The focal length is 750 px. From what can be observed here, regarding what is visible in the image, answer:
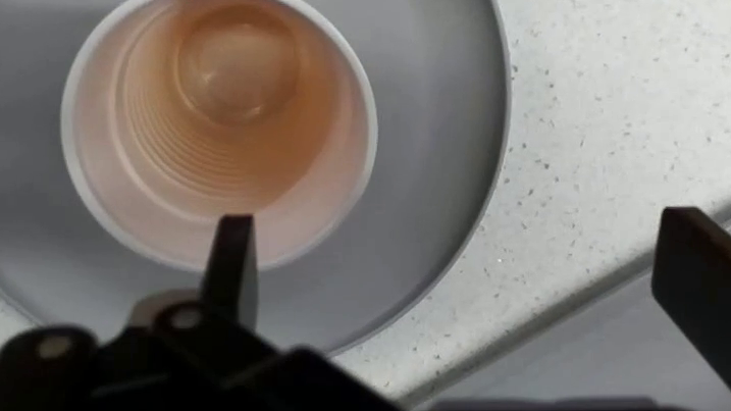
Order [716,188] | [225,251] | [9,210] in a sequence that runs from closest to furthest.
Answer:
[225,251], [9,210], [716,188]

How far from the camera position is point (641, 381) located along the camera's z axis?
0.41 metres

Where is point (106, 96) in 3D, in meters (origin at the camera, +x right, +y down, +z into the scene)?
(-0.085, -0.036, 0.237)

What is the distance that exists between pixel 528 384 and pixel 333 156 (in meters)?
0.19

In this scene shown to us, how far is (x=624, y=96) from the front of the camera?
1.183 ft

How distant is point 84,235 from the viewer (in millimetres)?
347

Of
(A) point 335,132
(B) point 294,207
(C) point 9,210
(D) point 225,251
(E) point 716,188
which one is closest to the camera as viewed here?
(D) point 225,251

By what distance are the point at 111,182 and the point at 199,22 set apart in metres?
0.12

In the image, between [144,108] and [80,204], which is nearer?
[144,108]

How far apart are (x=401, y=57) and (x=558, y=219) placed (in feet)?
0.38

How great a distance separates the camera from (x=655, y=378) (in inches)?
16.31

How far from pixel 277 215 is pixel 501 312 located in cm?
18.4

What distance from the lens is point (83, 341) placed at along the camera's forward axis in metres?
0.11

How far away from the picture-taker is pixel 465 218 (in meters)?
0.36

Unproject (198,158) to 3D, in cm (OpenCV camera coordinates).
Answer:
(-6.7, -1.9, 29.4)

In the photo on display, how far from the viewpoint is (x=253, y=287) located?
14.6cm

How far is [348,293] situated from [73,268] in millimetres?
133

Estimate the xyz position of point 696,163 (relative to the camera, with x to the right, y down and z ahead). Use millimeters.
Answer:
(161, -21, 377)

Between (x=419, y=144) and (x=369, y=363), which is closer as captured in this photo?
(x=419, y=144)

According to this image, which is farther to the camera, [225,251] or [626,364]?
[626,364]

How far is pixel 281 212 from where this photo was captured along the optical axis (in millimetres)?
250

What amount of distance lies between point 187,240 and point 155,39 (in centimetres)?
10.2

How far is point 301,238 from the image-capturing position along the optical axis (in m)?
0.23
